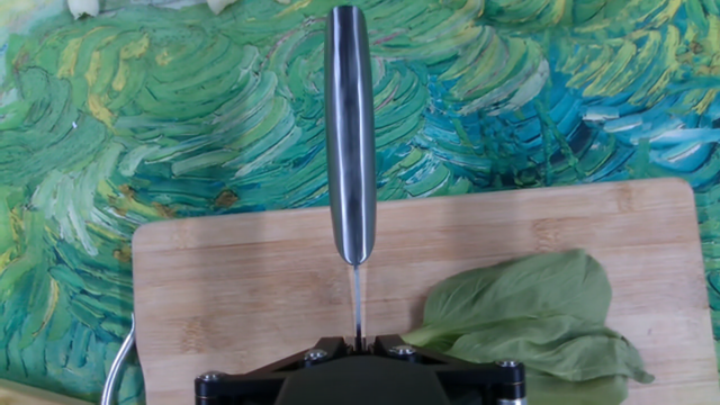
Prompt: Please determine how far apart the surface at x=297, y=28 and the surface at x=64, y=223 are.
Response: The distance is about 18.4 cm.

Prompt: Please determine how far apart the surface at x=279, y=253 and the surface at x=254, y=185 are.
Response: The distance is about 4.9 cm.

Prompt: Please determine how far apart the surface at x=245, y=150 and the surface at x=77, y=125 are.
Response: The distance is about 10.4 cm.

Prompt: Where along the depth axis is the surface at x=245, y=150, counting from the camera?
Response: Its depth is about 31.1 cm.

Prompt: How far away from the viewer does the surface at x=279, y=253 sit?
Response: I'd estimate 28.7 cm.

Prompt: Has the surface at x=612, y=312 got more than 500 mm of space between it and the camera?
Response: No

